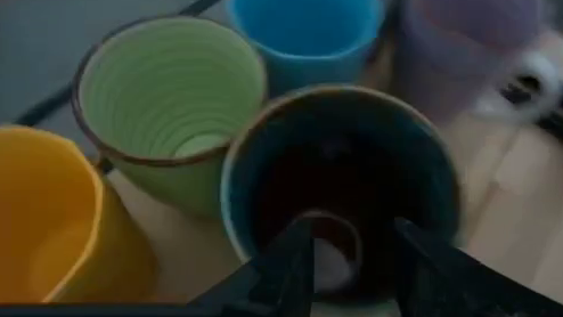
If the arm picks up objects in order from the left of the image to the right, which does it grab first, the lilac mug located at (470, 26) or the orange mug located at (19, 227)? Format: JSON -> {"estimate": "the orange mug"}
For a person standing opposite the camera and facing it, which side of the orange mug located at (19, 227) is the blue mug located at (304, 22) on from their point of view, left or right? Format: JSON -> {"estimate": "left"}
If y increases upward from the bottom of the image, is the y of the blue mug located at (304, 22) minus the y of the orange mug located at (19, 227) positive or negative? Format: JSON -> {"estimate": "positive"}
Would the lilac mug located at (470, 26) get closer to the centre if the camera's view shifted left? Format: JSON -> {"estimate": "no"}
